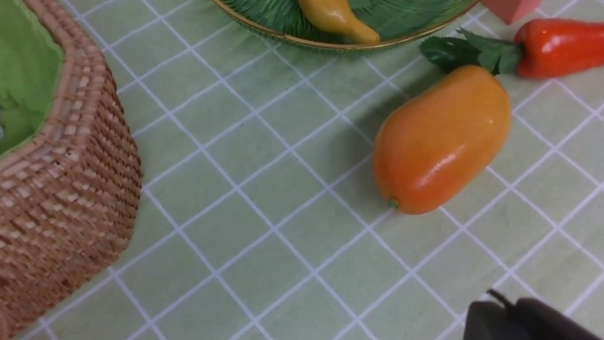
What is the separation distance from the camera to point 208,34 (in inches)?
18.75

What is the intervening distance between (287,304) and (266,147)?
118mm

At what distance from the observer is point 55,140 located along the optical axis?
0.27 metres

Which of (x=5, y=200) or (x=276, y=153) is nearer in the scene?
(x=5, y=200)

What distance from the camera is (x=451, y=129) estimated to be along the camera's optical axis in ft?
1.22

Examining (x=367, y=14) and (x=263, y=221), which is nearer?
(x=263, y=221)

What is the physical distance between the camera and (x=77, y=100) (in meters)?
0.28

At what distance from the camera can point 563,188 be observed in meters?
0.42

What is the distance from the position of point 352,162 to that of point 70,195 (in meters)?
0.20

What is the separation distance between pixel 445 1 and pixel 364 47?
92mm

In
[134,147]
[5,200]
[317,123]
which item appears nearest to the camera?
[5,200]

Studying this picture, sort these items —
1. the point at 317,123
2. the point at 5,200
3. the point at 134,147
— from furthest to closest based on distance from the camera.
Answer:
1. the point at 317,123
2. the point at 134,147
3. the point at 5,200

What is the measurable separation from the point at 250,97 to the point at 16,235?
215 millimetres

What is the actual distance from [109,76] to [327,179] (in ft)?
0.56

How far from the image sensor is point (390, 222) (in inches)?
15.63

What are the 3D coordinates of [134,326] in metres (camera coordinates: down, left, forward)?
(0.094, 0.100, 0.346)

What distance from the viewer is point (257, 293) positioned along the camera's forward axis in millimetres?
363

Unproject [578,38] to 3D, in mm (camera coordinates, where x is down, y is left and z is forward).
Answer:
(-93, -196, 434)

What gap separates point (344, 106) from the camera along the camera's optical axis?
1.464 feet

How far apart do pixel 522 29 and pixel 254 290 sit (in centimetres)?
26.7

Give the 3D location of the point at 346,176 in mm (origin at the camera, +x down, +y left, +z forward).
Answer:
(5, -31, 414)

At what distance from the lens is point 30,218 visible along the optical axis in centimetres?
27.4
